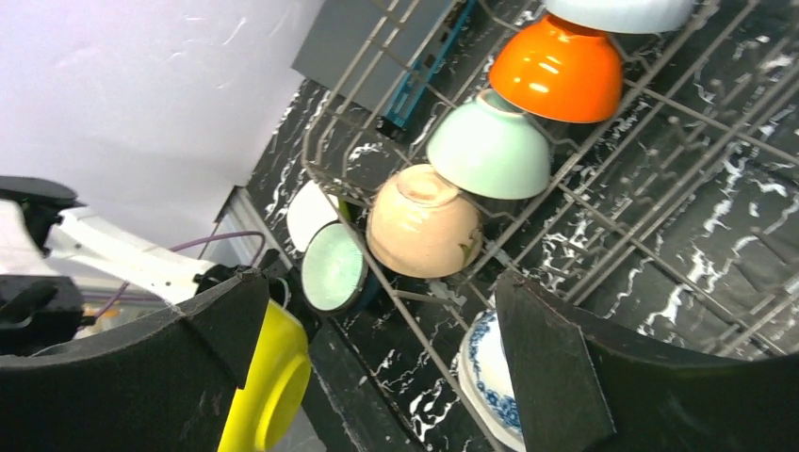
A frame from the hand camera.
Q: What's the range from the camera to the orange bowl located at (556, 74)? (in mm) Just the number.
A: 327
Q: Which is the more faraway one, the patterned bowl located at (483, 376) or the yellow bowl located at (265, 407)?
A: patterned bowl
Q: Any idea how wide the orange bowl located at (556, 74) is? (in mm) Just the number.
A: 105
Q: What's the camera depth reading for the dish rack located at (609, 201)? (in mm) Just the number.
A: 392
